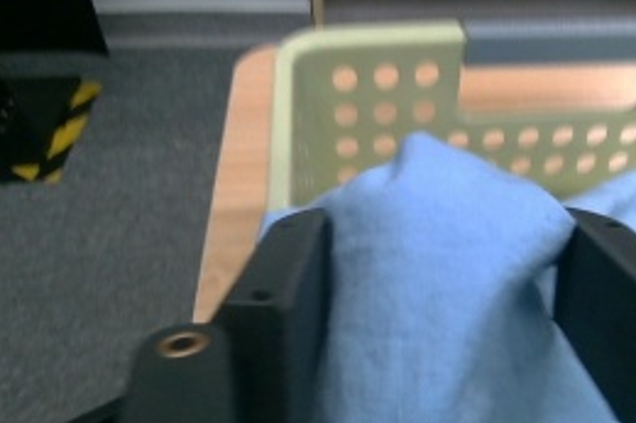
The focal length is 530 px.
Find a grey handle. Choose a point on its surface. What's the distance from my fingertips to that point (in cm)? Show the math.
Where the fingertips would meet: at (432, 255), depth ≈ 11.4 cm
Grey handle: at (566, 40), depth ≈ 19.3 cm
Ahead = object depth - fingertip depth = 19.3 - 11.4 = 7.9 cm
Right of the fingertips ≈ 5.6 cm
Down from the fingertips ≈ -7.3 cm
Distance = sqrt(ahead^2 + right^2 + down^2) = sqrt(7.9^2 + 5.6^2 + (-7.3)^2) = 12.1 cm
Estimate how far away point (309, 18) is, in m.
1.417
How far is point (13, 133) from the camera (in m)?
1.132
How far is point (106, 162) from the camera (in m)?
1.132
